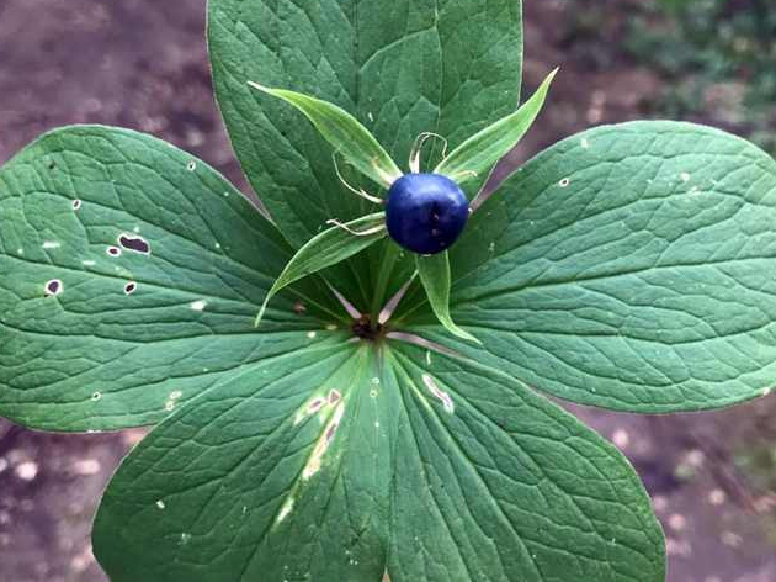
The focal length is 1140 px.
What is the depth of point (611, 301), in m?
0.164
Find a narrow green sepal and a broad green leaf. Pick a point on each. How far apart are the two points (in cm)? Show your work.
Narrow green sepal: at (328, 252), depth: about 15.0 cm
Broad green leaf: at (642, 270), depth: about 16.5 cm
Difference across the image: about 4.4 cm
Depth difference = 16.5 - 15.0 = 1.5 cm
Total distance = sqrt(difference across the image^2 + depth difference^2) = sqrt(4.4^2 + 1.5^2) = 4.6 cm
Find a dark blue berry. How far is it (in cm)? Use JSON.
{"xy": [425, 212], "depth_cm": 14.2}
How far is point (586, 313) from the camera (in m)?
0.165
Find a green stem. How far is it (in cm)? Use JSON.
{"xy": [384, 275], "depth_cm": 17.2}
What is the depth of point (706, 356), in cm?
16.3
